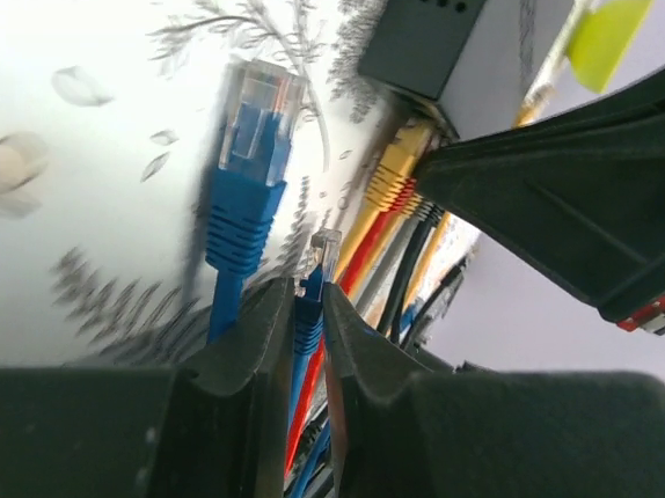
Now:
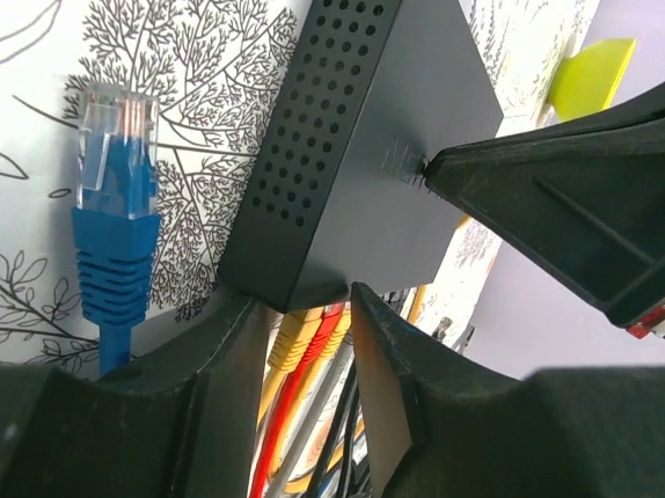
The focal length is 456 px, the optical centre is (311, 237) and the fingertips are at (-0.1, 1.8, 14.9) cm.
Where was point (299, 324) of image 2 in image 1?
[404, 157]
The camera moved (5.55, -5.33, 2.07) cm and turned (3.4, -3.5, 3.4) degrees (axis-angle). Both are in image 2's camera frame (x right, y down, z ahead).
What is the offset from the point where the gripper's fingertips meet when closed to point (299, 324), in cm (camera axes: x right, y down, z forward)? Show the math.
Same point in image 1: (404, 157)
Lens distortion: small
With the camera's turn undone = (404, 157) rotated by (-3.4, 3.5, -3.4) degrees = (428, 177)
Parallax in y = 177 - 324 = -147 px
Pixels from centre = 177 - 237 = -60 px
Depth = (focal length * move down - pixels from centre * move ahead) / parallax = (456 * (-5.33) - (-60) * 2.07) / (-147) = (-2430.48 - (-124.2)) / (-147) = -2306.28 / (-147) = 15.7 cm
Right of the camera = (x - centre x) * depth / focal length = (299 - 311) * 15.7 / 456 = -0.4 cm
Down from the camera = (y - centre y) * depth / focal length = (324 - 237) * 15.7 / 456 = 3.0 cm
Offset = (right, down, depth) - fingertips = (-0.4, 3.0, 15.7) - (-0.1, 1.8, 14.9) = (-0.3, 1.2, 0.8) cm
Between the fingers? maybe
